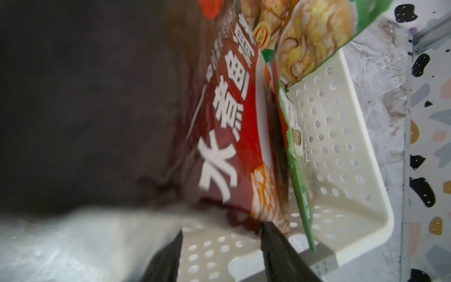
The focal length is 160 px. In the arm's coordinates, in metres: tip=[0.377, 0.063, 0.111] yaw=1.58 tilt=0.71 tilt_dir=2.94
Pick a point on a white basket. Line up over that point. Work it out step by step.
White basket: pixel (353, 220)
Where the gripper would land: (208, 205)
Gap right in the picture ~ 0.132 m
Gap up in the picture ~ -0.006 m
Picture right, in the arm's axes = (cos(yaw), sin(yaw)) = (cos(1.58), sin(1.58)) = (-0.009, 1.000)
Picture up, in the arm's axes = (-sin(yaw), cos(yaw)) = (-1.000, -0.009)
Move = gap right * picture right + gap up * picture up = 0.132 * (-0.009, 1.000) + (-0.006) * (-1.000, -0.009) = (0.005, 0.132) m
Target = tip + move = (0.377, 0.063) + (0.005, 0.132) = (0.382, 0.195) m
Distance to move = sqrt(0.005**2 + 0.132**2) = 0.132 m
Lined up already (within 0.02 m)? 0.132 >= 0.02, so no
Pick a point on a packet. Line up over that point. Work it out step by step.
Packet: pixel (304, 29)
Where the gripper would land: (208, 205)
Gap right in the picture ~ 0.090 m
Gap up in the picture ~ 0.172 m
Picture right, in the arm's axes = (cos(yaw), sin(yaw)) = (cos(1.58), sin(1.58)) = (-0.009, 1.000)
Picture up, in the arm's axes = (-sin(yaw), cos(yaw)) = (-1.000, -0.009)
Move = gap right * picture right + gap up * picture up = 0.090 * (-0.009, 1.000) + 0.172 * (-1.000, -0.009) = (-0.173, 0.088) m
Target = tip + move = (0.377, 0.063) + (-0.173, 0.088) = (0.204, 0.151) m
Distance to move = sqrt((-0.173)**2 + 0.088**2) = 0.194 m
Lined up already (within 0.02 m)? 0.194 >= 0.02, so no
